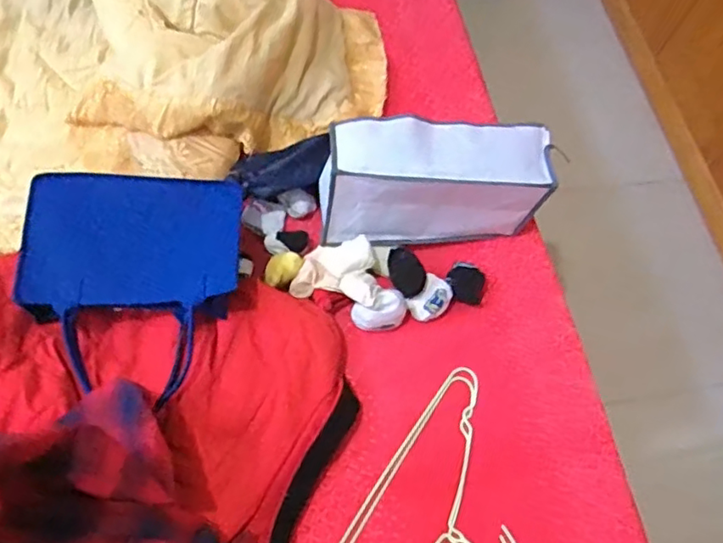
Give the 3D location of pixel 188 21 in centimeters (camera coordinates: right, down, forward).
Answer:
(-31.3, -45.3, 107.2)

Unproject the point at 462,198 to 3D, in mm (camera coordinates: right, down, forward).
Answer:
(156, -113, 918)

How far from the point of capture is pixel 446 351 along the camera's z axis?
94.6 centimetres

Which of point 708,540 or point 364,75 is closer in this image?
point 364,75

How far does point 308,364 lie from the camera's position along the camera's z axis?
868 millimetres

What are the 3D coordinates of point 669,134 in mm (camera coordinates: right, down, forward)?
(926, -413, 1782)

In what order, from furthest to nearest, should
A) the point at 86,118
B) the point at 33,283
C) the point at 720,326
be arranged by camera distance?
the point at 720,326, the point at 86,118, the point at 33,283

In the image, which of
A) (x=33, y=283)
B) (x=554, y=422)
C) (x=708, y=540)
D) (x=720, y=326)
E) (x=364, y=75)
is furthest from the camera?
(x=720, y=326)

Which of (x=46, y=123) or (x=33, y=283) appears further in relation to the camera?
(x=46, y=123)

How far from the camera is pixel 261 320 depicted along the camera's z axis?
0.884 metres

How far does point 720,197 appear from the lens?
5.479ft

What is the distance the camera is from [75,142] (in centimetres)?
103.0

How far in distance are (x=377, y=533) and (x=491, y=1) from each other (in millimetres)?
1964

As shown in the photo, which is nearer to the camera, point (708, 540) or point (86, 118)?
point (86, 118)

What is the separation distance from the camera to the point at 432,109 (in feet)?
3.841

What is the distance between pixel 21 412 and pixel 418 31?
3.358 feet

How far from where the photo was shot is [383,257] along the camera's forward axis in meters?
0.989

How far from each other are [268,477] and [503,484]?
34.0 cm

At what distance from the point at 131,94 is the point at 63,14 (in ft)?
1.121

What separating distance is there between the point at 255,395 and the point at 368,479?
0.650ft

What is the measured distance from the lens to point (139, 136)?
99.5cm

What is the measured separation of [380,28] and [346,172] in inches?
21.59

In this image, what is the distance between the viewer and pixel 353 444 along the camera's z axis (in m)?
0.861
